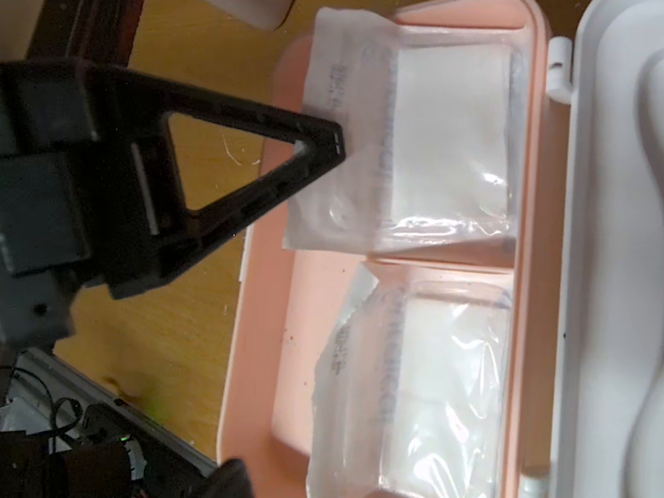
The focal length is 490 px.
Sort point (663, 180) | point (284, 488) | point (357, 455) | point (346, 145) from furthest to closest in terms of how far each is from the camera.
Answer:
1. point (284, 488)
2. point (357, 455)
3. point (346, 145)
4. point (663, 180)

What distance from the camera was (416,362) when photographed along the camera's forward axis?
0.720ft

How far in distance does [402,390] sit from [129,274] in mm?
118

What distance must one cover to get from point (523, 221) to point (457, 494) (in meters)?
0.106

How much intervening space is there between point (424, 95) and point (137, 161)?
10.7cm

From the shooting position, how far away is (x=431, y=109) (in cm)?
20.0

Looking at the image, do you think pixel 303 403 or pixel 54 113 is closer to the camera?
pixel 54 113

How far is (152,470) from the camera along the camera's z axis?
20.93 inches

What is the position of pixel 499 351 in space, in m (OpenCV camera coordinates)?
(0.066, 0.038, 0.187)

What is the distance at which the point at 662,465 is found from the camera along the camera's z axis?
0.147 metres

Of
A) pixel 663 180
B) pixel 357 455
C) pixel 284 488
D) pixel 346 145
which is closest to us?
pixel 663 180

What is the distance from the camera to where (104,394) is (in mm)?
633

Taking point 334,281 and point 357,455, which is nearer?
point 357,455

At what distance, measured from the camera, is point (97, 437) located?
594 mm

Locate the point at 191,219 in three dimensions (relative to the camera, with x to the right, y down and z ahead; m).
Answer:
(-0.042, -0.010, 0.176)

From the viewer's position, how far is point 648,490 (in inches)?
5.85

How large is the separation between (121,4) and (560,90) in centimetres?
75.3

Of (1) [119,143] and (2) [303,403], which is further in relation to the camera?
(2) [303,403]

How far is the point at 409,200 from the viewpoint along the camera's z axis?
20.2cm

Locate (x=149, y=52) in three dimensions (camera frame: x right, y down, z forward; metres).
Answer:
(-0.214, -0.230, 0.679)

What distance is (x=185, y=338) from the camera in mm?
545

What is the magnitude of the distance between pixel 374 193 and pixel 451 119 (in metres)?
0.043

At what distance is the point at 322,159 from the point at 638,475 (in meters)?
0.154
